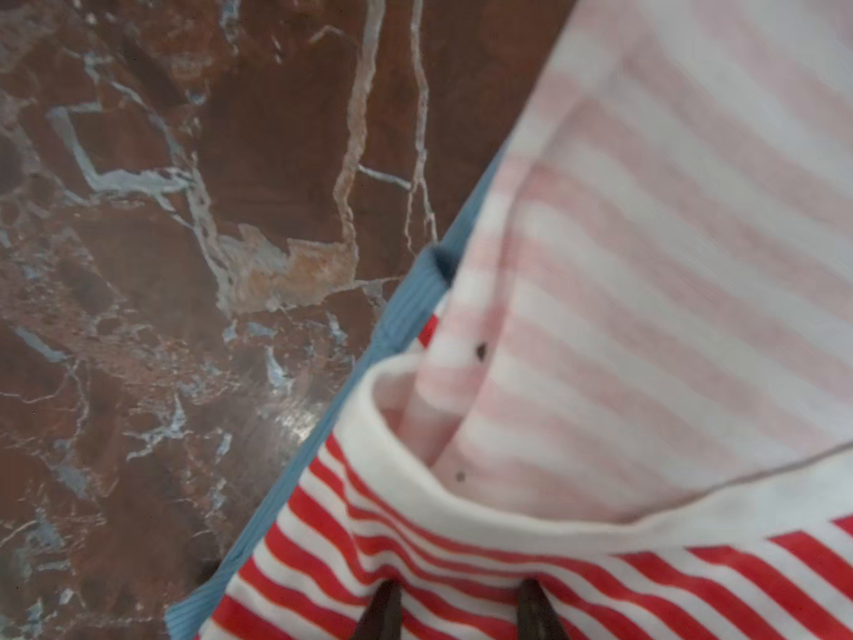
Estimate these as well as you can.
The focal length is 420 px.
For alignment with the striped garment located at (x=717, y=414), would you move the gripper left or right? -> I'd say right.
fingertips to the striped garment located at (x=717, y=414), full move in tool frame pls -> You'd move 5.1 cm right, 4.4 cm up and 0.7 cm forward.
